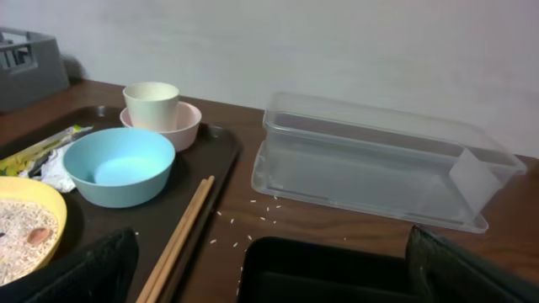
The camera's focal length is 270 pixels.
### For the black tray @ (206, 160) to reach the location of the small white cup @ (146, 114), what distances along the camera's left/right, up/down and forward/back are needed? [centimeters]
left: 7.3, up: 6.4, back: 4.2

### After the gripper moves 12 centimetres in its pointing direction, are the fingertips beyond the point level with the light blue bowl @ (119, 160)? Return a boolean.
false

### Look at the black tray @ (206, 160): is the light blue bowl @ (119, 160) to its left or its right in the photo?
left

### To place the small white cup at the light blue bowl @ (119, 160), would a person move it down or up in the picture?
down

